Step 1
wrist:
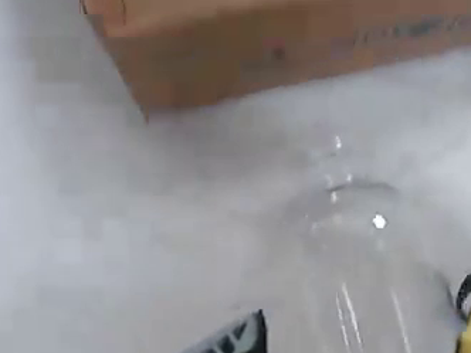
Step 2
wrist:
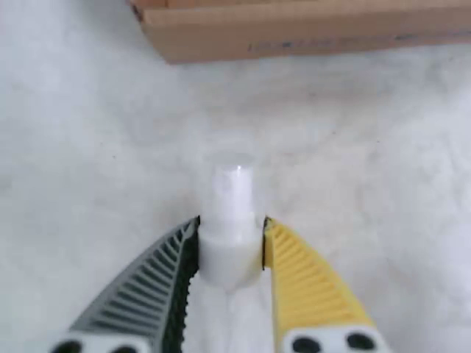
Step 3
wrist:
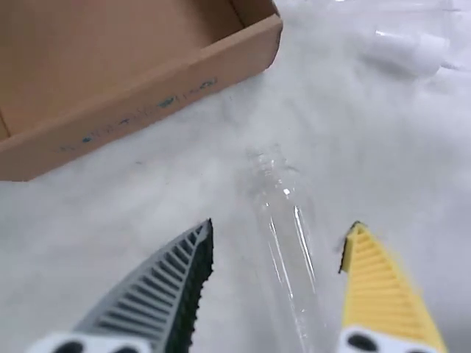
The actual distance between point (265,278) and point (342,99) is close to 0.12 m.
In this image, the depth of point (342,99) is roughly 0.20 m.
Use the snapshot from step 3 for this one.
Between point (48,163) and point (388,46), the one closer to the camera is point (48,163).
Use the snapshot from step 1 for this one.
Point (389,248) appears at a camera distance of 0.20 m.
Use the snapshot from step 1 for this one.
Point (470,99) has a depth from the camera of 0.21 m.
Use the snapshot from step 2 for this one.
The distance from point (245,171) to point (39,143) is 0.10 m.
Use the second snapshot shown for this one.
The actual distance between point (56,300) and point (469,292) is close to 0.21 m.
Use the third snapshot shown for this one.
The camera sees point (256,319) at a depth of 0.19 m.
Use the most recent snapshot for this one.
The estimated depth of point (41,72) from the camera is 0.19 m.
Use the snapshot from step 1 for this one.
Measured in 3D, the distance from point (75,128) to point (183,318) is 0.07 m.
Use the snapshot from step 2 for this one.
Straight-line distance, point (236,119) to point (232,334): 0.11 m.
